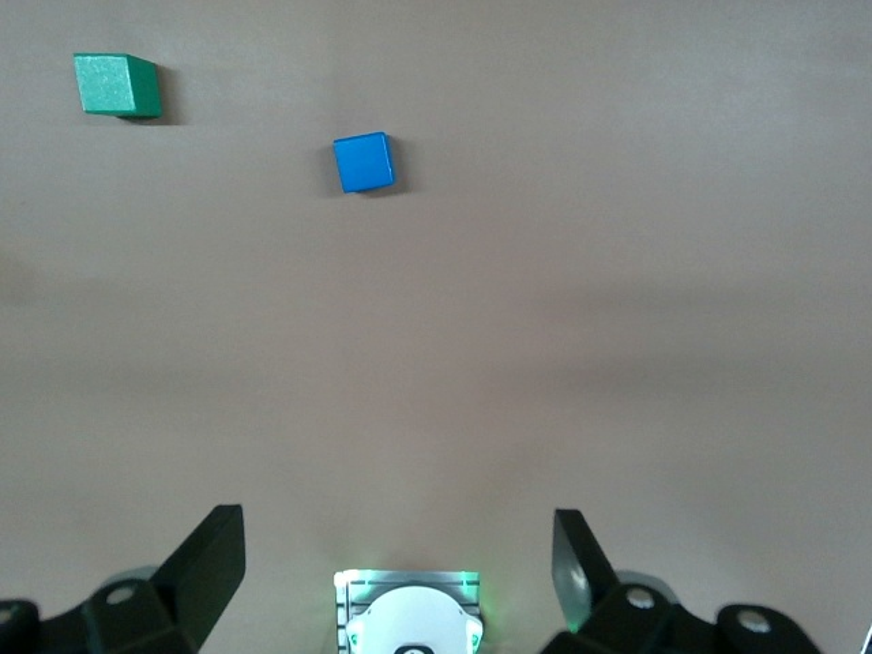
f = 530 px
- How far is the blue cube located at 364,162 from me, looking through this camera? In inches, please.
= 20
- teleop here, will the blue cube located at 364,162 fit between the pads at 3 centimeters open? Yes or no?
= No.
